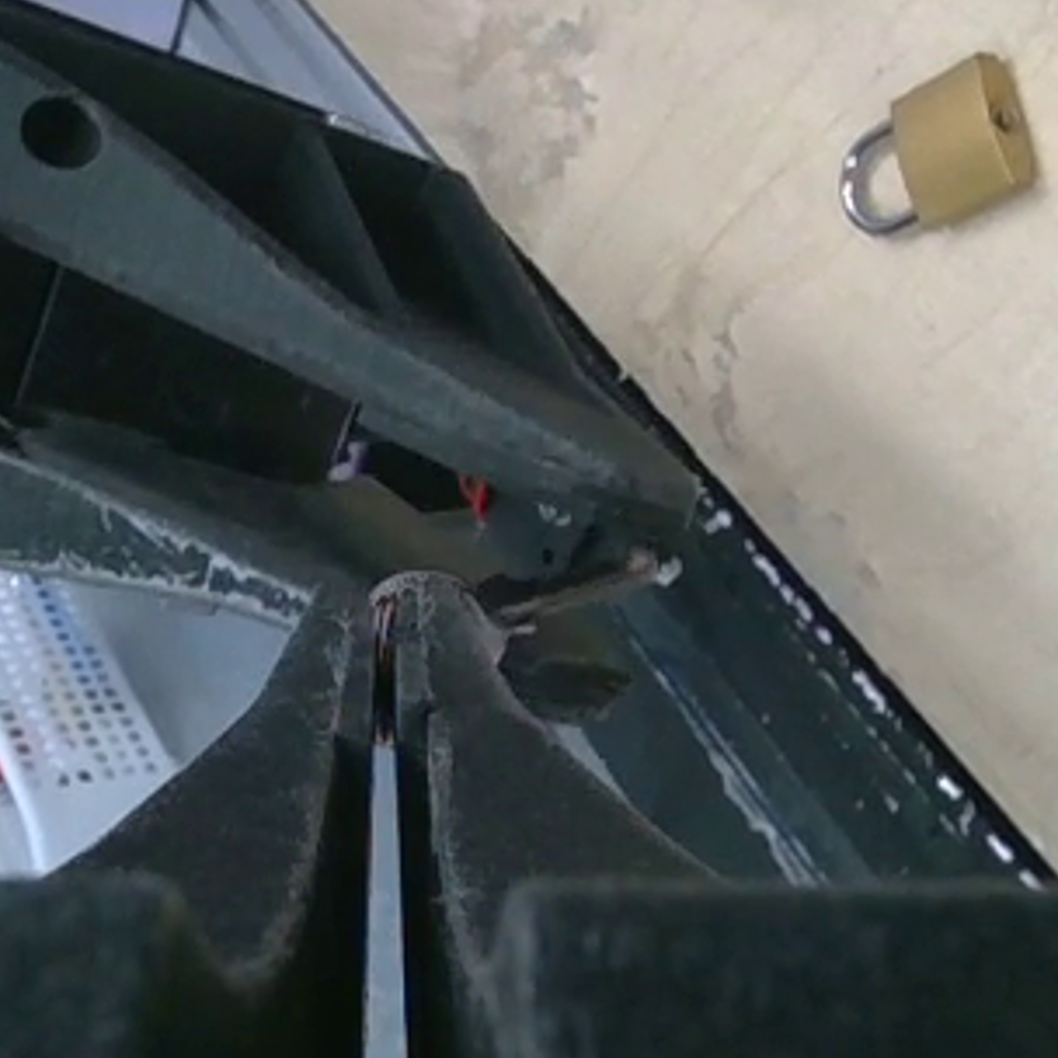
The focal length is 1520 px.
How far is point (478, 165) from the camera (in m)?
0.59
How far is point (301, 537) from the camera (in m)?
0.18
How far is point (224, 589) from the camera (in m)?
0.17
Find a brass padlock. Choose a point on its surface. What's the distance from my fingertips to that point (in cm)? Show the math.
Where the fingertips would meet: at (387, 600), depth ≈ 15.0 cm
Brass padlock: at (955, 127), depth ≈ 39.0 cm
Forward = object depth − fingertip depth = 39.0 − 15.0 = 24.0 cm
Right of the fingertips ≈ 14.4 cm
Down from the fingertips ≈ -9.7 cm
Straight-line distance = √(forward² + right² + down²) = √(24.0² + 14.4² + (-9.7)²) = 29.6 cm
